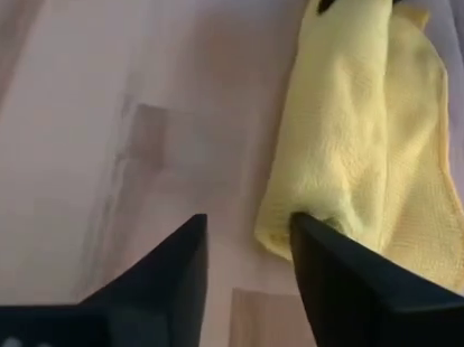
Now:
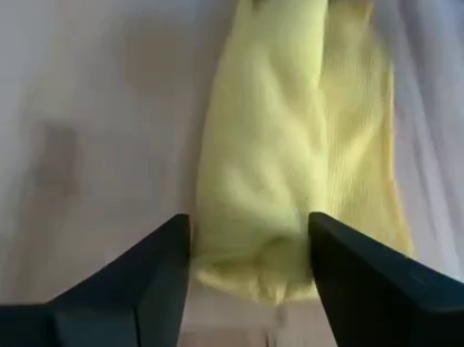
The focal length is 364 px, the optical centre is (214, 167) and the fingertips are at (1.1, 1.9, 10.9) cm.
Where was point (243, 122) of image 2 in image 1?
[314, 118]
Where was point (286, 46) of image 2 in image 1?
[354, 50]
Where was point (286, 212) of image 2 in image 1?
[342, 196]
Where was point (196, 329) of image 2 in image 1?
[266, 293]
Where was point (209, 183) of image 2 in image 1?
[281, 168]
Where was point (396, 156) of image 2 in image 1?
[450, 157]
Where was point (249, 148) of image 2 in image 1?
[318, 140]
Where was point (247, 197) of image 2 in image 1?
[310, 181]
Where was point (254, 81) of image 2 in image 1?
[325, 80]
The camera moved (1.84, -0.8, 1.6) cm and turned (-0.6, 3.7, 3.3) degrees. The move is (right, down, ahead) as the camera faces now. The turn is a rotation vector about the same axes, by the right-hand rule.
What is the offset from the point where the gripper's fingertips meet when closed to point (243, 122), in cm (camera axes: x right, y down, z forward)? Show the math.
Same point in image 1: (314, 118)
Lens distortion: small
Without the rotation = (314, 118) rotated by (0.6, -3.7, -3.3) degrees = (286, 110)
Disparity in x = 286 - 243 = 43 px
Pixels from centre = 286 - 214 = 72 px
Depth = (focal length × move right - pixels from centre × move ahead) / disparity = (364 × 1.84 - 72 × 1.6) / 43 = (669.76 - 115.2) / 43 = 554.56 / 43 = 12.9 cm
Right of the camera = (x - centre x) × depth / focal length = (243 - 214) × 12.9 / 364 = 1.0 cm
Down from the camera = (y - centre y) × depth / focal length = (122 - 167) × 12.9 / 364 = -1.6 cm
Offset = (right, down, depth) - fingertips = (1.0, -1.6, 12.9) - (1.1, 1.9, 10.9) = (-0.1, -3.5, 2.0) cm
Between the fingers? no
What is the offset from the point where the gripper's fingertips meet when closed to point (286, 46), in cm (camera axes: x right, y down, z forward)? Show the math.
Same point in image 1: (354, 50)
Lens distortion: small
Without the rotation = (354, 50) rotated by (0.6, -3.7, -3.3) degrees = (321, 41)
Disparity in x = 321 - 286 = 35 px
Pixels from centre = 321 - 214 = 107 px
Depth = (focal length × move right - pixels from centre × move ahead) / disparity = (364 × 1.84 - 107 × 1.6) / 35 = (669.76 - 171.2) / 35 = 498.56 / 35 = 14.2 cm
Right of the camera = (x - centre x) × depth / focal length = (286 - 214) × 14.2 / 364 = 2.8 cm
Down from the camera = (y - centre y) × depth / focal length = (46 - 167) × 14.2 / 364 = -4.7 cm
Offset = (right, down, depth) - fingertips = (2.8, -4.7, 14.2) - (1.1, 1.9, 10.9) = (1.7, -6.6, 3.3) cm
Between the fingers? no
